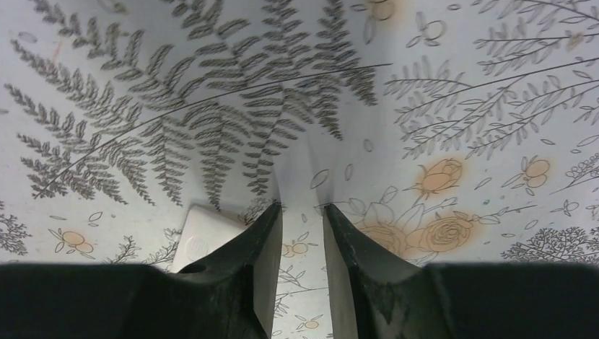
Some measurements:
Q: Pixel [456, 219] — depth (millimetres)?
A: Approximately 157 millimeters
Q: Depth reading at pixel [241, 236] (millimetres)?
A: Approximately 104 millimeters
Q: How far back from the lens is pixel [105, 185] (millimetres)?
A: Approximately 140 millimeters
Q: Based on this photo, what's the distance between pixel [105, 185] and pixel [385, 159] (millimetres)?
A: Approximately 125 millimeters
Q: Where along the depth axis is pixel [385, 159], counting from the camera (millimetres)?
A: Approximately 136 millimeters
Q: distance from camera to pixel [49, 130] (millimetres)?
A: Approximately 125 millimeters
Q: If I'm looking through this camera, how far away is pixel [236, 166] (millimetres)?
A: Approximately 137 millimeters
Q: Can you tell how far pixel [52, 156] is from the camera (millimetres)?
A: Approximately 132 millimeters
